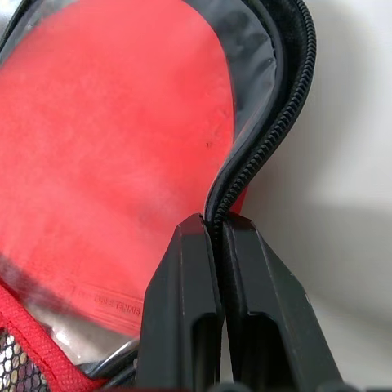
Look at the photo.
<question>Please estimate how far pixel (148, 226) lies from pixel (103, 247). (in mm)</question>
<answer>Around 20 mm</answer>
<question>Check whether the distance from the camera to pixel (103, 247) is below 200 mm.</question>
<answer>Yep</answer>
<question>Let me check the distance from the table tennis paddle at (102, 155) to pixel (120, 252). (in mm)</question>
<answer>Around 39 mm</answer>
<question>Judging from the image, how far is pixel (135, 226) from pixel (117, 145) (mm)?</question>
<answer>Around 33 mm</answer>
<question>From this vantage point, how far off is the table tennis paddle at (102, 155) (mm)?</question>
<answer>Around 125 mm</answer>
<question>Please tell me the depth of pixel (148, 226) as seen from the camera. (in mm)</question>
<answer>Around 110 mm</answer>
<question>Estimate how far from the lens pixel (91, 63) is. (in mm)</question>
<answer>Around 139 mm</answer>
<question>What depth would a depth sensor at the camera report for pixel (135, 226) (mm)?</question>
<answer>Around 112 mm</answer>
